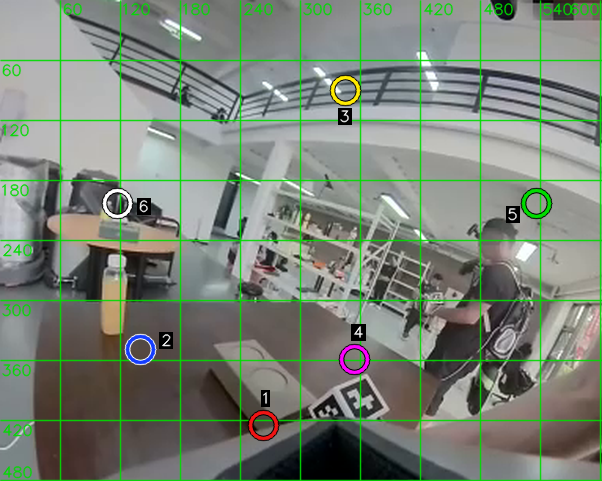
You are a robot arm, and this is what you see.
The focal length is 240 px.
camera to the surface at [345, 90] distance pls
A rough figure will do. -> About 3.5 metres
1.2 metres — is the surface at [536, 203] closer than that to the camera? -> Nope
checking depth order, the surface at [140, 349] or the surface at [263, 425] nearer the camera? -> The surface at [263, 425]
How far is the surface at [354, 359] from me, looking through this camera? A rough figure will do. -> About 0.8 metres
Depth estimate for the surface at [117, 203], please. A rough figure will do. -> About 2.8 metres
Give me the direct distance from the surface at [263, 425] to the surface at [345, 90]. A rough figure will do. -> About 4.2 metres
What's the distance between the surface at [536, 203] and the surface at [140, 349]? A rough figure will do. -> About 3.7 metres
